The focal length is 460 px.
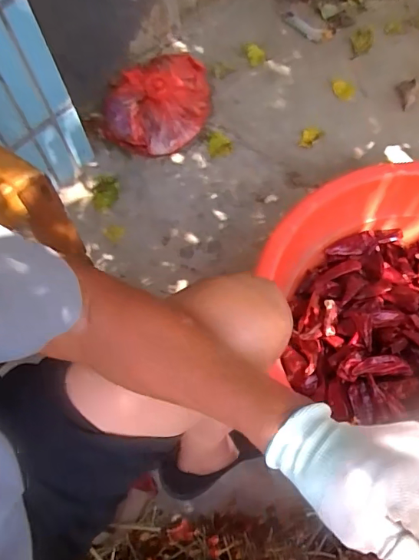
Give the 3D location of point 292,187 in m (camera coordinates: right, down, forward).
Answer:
(0.199, -0.200, 1.068)

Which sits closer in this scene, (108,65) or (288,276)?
(288,276)

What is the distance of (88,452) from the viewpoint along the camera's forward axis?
0.45m

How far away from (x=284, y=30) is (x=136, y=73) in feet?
1.44

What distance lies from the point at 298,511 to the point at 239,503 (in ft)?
0.34

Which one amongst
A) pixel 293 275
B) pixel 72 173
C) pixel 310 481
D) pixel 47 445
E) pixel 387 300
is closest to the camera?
pixel 310 481

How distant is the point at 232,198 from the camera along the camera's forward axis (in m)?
1.08

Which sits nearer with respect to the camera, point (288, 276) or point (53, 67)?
point (288, 276)

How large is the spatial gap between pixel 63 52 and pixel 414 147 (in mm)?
802

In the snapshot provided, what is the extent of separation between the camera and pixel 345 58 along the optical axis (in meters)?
1.23

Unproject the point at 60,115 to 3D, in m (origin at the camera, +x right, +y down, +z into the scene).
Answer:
(-0.281, -0.314, 1.047)

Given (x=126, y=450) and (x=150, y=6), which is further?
(x=150, y=6)

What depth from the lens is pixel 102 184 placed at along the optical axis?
1.11 m

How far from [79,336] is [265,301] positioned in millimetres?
153

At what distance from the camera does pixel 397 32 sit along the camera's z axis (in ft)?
4.08

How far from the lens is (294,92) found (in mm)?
1189

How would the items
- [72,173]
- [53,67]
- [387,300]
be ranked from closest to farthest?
[387,300], [53,67], [72,173]

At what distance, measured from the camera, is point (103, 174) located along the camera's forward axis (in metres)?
1.14

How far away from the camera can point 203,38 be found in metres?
1.36

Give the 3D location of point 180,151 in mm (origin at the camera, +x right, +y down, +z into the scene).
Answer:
(-50, -281, 1138)

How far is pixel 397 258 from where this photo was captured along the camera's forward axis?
84.0cm

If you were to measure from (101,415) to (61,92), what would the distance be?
788 mm

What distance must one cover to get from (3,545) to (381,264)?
2.211 feet
